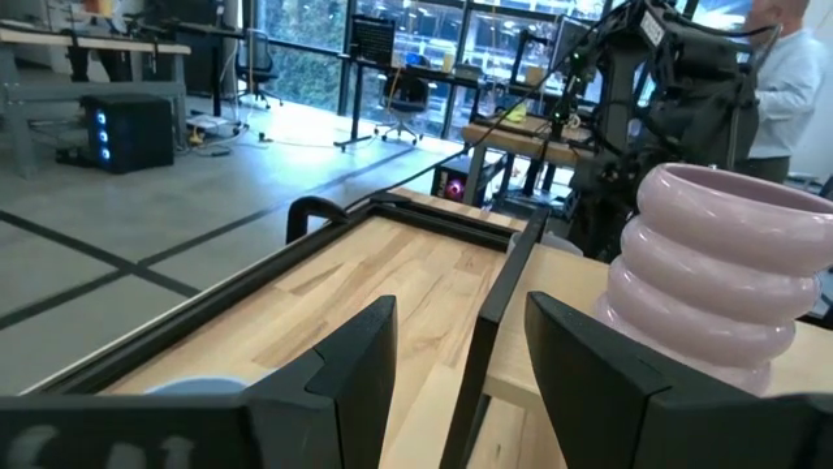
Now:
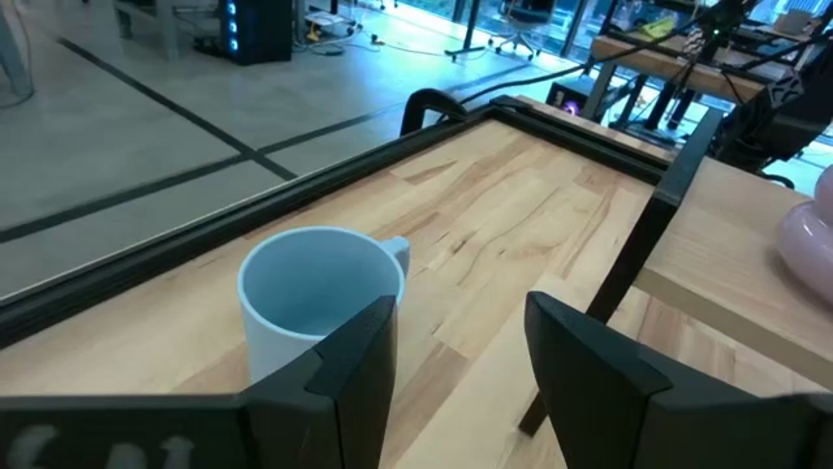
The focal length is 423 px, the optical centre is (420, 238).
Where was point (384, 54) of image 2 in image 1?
[273, 150]
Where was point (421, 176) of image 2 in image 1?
[307, 285]
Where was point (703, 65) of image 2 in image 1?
[554, 142]
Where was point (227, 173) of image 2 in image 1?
[99, 294]
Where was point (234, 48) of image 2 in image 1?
[106, 157]
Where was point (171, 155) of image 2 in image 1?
[27, 282]
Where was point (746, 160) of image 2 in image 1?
[591, 230]
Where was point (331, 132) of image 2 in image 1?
[222, 233]
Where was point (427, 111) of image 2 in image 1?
[310, 217]
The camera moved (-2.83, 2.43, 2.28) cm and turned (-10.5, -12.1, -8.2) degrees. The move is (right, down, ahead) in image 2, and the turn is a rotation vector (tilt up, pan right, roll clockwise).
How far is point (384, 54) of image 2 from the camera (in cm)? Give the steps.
Same point in image 1: (273, 150)
Lens distortion: small
Corrected for the turn = (273, 150) rotated by (10.5, 12.1, 8.2) degrees = (381, 57)
Shift in x = 381 - 384 = -3 px, too small to triangulate
Depth by eye: about 388.1 cm
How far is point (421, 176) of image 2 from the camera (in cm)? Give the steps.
Same point in image 1: (307, 285)
Lens distortion: small
Corrected for the turn = (307, 285) rotated by (10.5, 12.1, 8.2) degrees = (399, 197)
Shift in x = 399 - 421 = -22 px
Pixels from centre = 399 - 420 = -21 px
Depth = (focal length * move right - pixels from centre * move ahead) / shift = (423 * (-2.83) - (-21) * 2.28) / (-22) = (-1197.09 - (-47.88)) / (-22) = -1149.21 / (-22) = 52.2 cm
